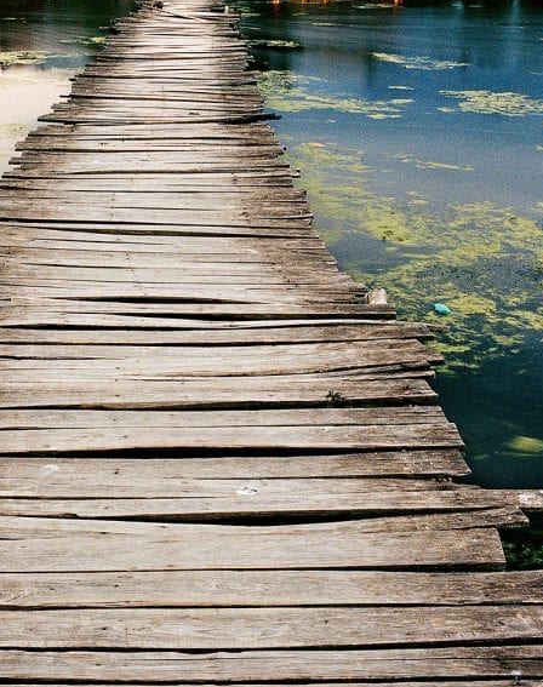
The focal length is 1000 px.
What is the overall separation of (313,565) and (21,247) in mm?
4005

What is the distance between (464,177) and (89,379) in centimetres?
1012

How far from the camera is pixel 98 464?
4.60 m

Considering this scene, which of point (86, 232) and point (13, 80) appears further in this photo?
point (13, 80)

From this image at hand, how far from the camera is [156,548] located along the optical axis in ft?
13.3

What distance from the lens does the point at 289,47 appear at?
1036 inches

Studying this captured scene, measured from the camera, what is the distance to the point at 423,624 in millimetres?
3791

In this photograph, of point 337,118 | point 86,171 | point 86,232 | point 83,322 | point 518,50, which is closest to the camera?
point 83,322

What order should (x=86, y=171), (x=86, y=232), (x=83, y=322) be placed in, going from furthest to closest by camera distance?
1. (x=86, y=171)
2. (x=86, y=232)
3. (x=83, y=322)

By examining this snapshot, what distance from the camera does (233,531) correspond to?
4.23m

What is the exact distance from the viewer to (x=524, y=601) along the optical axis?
3.99m

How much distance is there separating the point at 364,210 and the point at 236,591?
895cm

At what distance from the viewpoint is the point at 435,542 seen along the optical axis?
425 centimetres

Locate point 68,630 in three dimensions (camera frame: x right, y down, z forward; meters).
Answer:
(-0.72, 1.00, 3.58)

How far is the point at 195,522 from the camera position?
14.1 ft

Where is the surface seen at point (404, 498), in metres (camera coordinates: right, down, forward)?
(0.57, 0.66, 4.53)

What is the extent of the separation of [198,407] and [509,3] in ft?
137

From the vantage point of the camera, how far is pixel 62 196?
8454 mm

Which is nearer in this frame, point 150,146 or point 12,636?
point 12,636

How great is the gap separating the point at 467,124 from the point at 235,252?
39.3 ft

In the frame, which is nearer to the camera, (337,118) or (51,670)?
(51,670)

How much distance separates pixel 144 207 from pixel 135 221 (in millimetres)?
402

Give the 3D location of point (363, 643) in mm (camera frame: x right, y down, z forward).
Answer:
(308, 1035, 3673)
